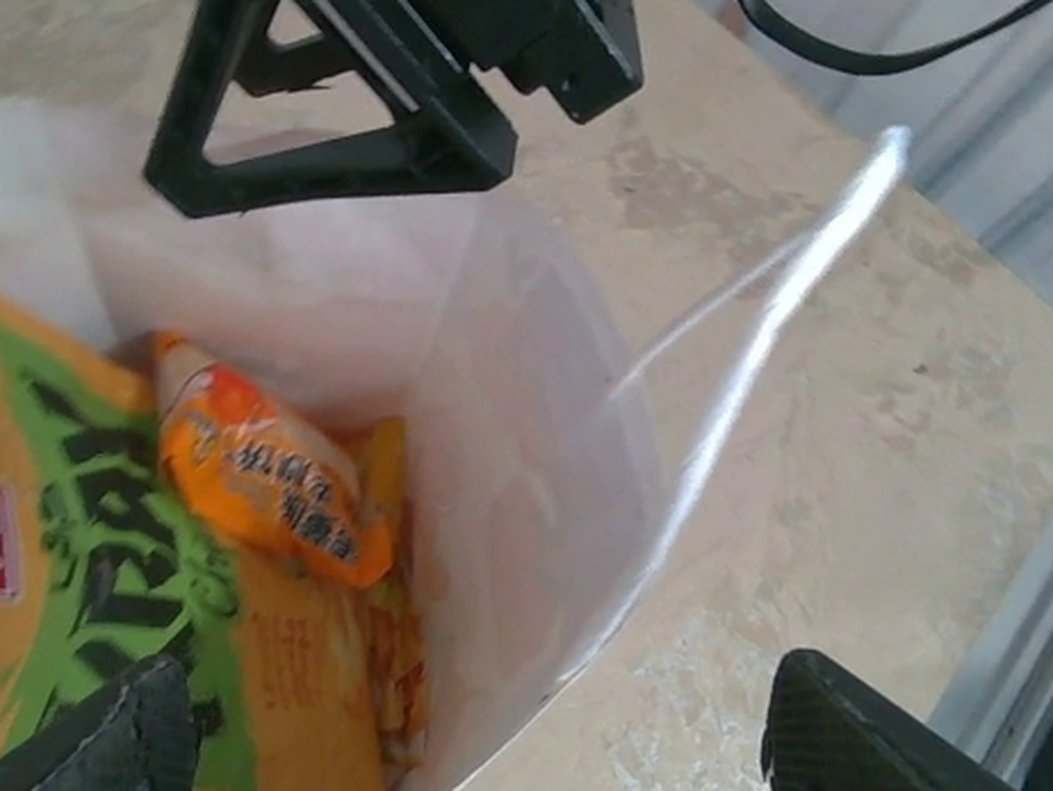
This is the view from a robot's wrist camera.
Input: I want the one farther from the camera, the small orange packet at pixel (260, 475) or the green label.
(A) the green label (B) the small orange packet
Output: (B) the small orange packet
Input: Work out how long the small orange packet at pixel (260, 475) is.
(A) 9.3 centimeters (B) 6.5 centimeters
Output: (A) 9.3 centimeters
